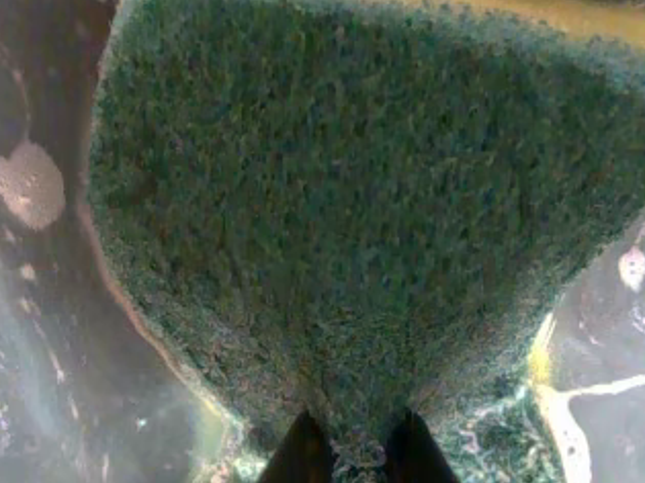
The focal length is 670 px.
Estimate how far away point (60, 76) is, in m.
0.08
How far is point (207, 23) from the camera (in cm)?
7.4
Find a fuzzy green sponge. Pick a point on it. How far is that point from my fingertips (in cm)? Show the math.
Where the fingertips would meet: at (351, 449), depth ~ 9.5 cm
Fuzzy green sponge: at (390, 129), depth ~ 7.6 cm
Forward = object depth - fingertip depth = 7.6 - 9.5 = -1.9 cm
Right of the fingertips ~ 0.5 cm
Down from the fingertips ~ -4.3 cm
Distance = sqrt(forward**2 + right**2 + down**2) = sqrt((-1.9)**2 + 0.5**2 + (-4.3)**2) = 4.7 cm
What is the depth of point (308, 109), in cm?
7.6
